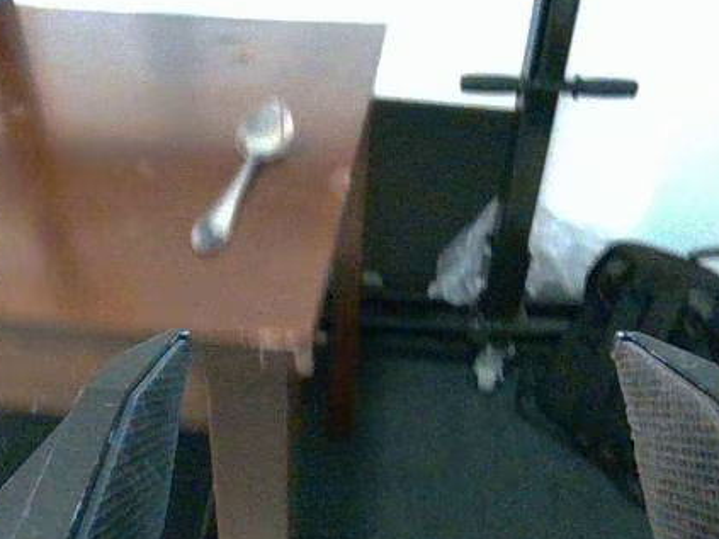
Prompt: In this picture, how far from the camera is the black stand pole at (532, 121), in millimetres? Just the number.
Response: 1029

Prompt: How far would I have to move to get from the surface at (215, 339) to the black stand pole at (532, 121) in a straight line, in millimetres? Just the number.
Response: 811

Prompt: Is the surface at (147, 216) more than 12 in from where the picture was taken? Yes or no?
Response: Yes

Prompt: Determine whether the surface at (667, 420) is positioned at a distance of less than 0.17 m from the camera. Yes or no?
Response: Yes

